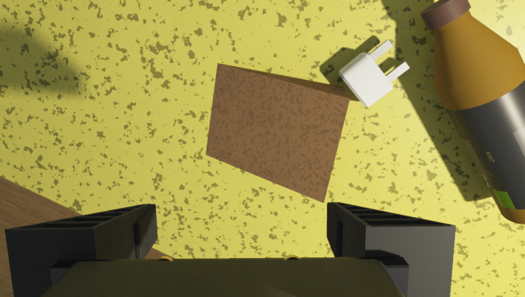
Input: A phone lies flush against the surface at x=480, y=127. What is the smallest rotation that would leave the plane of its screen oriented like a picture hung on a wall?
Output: 48 degrees
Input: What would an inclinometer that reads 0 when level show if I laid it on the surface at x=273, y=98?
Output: 25 degrees
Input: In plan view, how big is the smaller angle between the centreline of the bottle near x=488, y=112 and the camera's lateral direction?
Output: 57 degrees
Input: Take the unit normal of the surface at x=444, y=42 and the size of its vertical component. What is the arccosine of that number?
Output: 56 degrees
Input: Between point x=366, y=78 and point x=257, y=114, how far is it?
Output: 3.6 inches
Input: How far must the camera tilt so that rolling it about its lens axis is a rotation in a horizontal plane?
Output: 19 degrees
